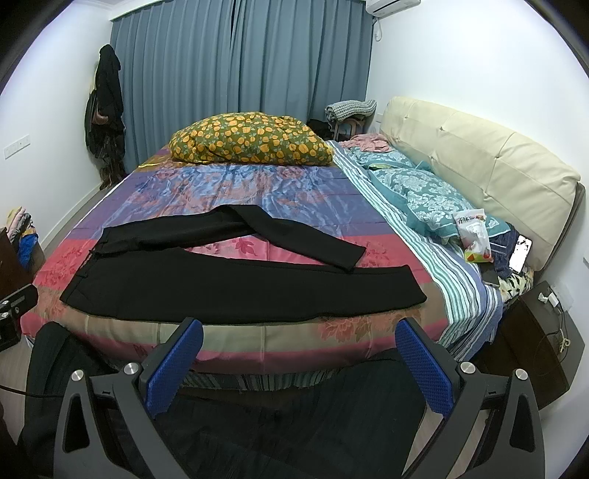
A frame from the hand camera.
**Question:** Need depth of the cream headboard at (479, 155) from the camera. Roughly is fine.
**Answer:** The depth at the cream headboard at (479, 155) is 29 inches.

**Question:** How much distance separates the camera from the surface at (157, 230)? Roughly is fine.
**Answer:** The surface at (157, 230) sits 24 inches from the camera.

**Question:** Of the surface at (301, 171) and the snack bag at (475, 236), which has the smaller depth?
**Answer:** Looking at the surface at (301, 171) and the snack bag at (475, 236), what sits nearer the lens is the snack bag at (475, 236).

